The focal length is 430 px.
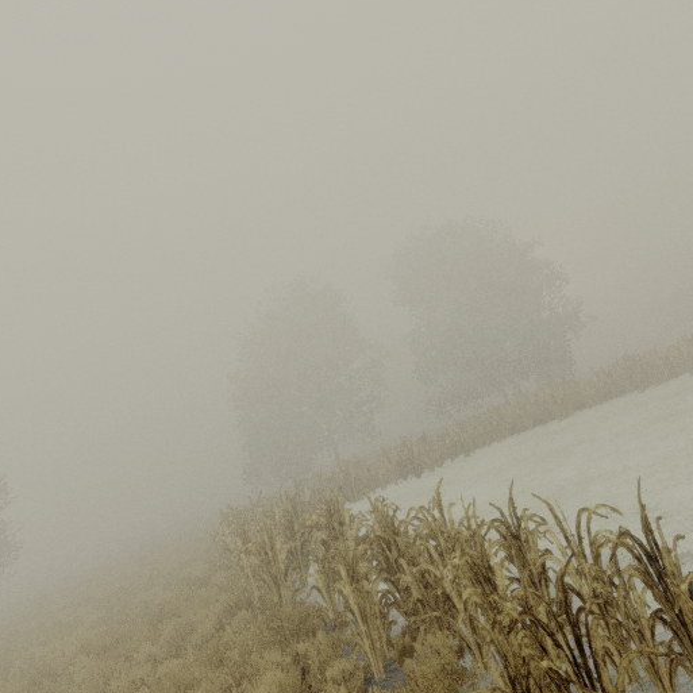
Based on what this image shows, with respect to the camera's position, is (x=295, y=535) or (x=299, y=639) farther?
(x=295, y=535)

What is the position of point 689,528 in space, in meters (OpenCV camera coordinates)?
(5.44, 2.86, 6.92)

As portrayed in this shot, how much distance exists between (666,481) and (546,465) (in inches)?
256

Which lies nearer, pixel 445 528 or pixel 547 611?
pixel 547 611

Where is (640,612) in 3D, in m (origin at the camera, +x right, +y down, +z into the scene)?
(2.60, 2.32, 3.91)

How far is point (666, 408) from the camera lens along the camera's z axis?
702 inches

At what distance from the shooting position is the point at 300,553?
11.0m

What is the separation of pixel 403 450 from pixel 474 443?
4344 millimetres

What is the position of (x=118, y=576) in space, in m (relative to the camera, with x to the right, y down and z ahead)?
(-11.11, 11.12, 22.40)

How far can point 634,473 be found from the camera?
1104 cm

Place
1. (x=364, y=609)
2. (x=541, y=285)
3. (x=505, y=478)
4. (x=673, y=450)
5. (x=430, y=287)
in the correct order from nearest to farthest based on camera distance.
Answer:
(x=364, y=609), (x=673, y=450), (x=505, y=478), (x=541, y=285), (x=430, y=287)

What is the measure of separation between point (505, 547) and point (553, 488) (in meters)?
8.53

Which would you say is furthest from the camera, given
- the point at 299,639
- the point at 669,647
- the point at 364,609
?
the point at 299,639

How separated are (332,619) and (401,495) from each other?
12414 millimetres

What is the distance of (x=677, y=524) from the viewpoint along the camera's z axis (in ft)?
23.7

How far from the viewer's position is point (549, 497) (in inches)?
453

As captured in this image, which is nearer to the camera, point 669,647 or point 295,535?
point 669,647

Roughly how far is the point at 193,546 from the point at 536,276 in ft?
102
